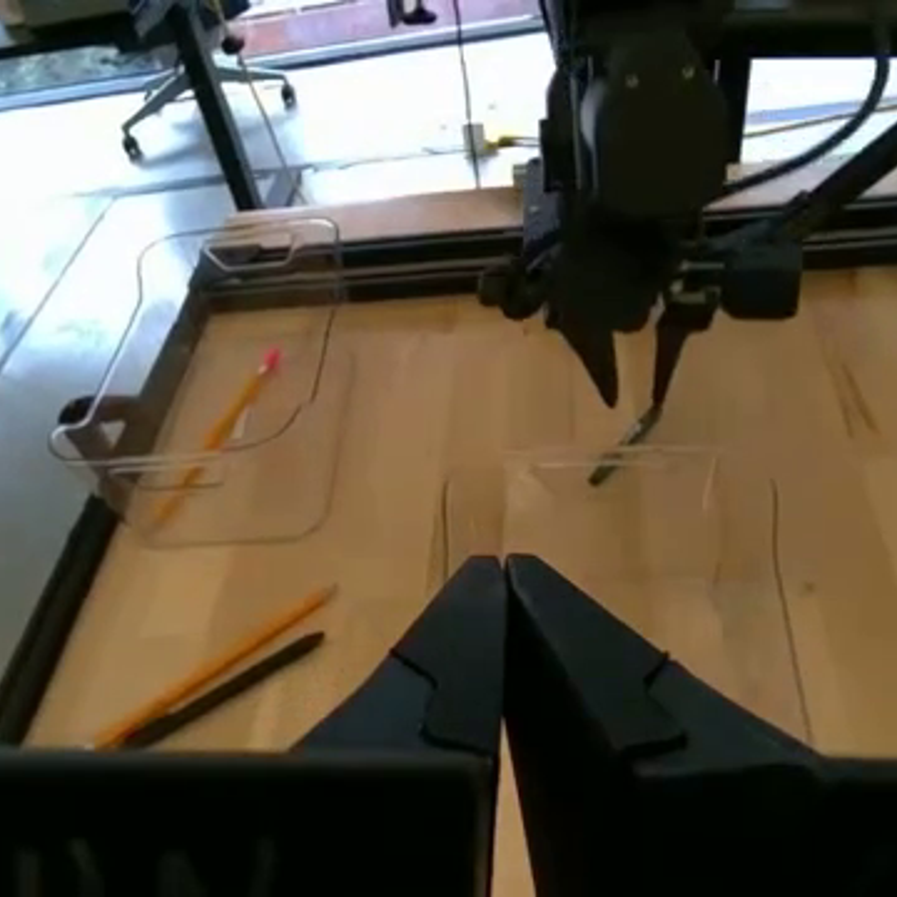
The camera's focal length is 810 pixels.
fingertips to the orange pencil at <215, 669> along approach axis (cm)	33.6
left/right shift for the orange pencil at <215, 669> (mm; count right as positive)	-147
